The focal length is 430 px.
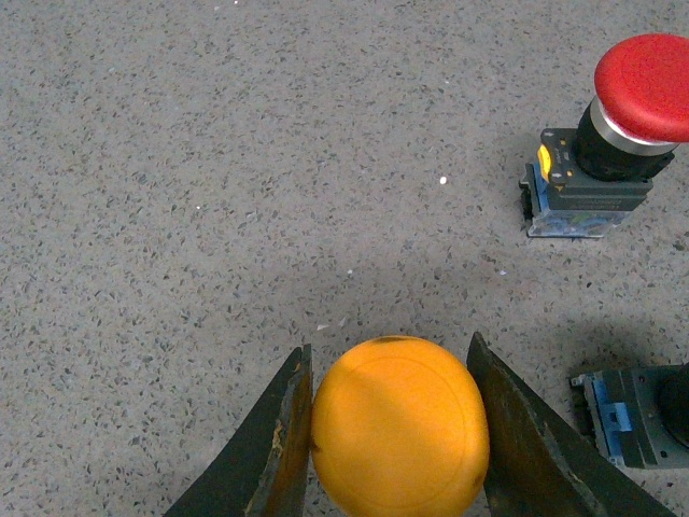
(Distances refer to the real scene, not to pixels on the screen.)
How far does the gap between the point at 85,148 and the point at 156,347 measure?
0.379ft

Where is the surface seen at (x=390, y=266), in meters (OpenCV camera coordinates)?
(0.019, 0.001, 0.181)

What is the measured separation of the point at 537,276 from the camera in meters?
0.177

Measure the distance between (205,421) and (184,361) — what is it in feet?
0.082

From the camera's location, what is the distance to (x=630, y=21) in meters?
0.233

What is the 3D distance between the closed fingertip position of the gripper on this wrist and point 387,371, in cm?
1.6

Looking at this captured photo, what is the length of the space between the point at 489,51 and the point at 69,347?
0.248 m

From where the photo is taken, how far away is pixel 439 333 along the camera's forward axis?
0.553 feet

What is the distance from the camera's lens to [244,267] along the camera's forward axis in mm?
183

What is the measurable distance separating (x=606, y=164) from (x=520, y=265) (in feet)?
0.174

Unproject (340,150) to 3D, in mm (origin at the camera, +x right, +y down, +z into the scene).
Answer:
(-2, -55, 207)

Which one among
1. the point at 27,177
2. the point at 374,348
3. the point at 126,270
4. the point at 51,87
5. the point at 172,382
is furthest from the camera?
the point at 51,87

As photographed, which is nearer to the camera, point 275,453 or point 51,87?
point 275,453

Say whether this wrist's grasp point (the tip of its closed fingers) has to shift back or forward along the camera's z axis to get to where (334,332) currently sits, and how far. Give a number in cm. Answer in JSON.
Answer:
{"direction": "forward", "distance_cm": 6.9}

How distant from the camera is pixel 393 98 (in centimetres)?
21.9

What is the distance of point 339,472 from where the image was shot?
79 mm

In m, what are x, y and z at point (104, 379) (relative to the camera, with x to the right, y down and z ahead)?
(-0.093, 0.045, 0.166)

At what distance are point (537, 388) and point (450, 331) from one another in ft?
0.123

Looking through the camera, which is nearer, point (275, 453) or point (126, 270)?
point (275, 453)

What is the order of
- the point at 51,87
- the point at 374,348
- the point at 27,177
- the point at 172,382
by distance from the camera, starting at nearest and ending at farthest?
the point at 374,348, the point at 172,382, the point at 27,177, the point at 51,87

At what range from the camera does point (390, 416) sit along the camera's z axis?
81 mm

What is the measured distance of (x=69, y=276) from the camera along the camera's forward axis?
0.185 metres

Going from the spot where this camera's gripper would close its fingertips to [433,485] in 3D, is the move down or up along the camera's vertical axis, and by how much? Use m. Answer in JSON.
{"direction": "down", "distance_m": 0.018}

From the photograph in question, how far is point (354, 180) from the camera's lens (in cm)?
19.9

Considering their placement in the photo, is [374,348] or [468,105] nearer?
[374,348]

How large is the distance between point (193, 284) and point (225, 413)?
5.5cm

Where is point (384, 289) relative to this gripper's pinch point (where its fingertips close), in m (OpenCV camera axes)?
(0.008, -0.011, 0.075)
